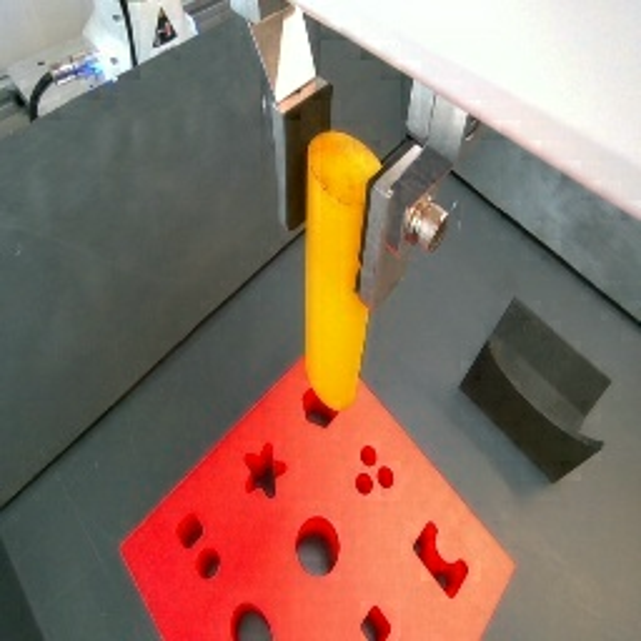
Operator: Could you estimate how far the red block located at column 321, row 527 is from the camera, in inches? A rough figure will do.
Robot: Approximately 13in.
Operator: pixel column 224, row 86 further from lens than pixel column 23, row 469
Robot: yes
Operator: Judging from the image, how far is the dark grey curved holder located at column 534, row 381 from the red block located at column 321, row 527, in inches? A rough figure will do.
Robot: Close to 11in.
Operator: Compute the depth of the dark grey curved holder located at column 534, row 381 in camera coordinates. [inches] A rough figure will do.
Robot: Its depth is about 18in.
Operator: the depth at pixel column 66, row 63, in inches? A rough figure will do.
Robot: Approximately 24in.
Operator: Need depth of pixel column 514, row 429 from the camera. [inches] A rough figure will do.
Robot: The camera is 16in from pixel column 514, row 429.
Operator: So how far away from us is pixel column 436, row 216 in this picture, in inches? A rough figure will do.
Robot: I'd estimate 4in.
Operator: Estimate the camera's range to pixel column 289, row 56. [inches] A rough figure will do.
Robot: Maybe 5in.
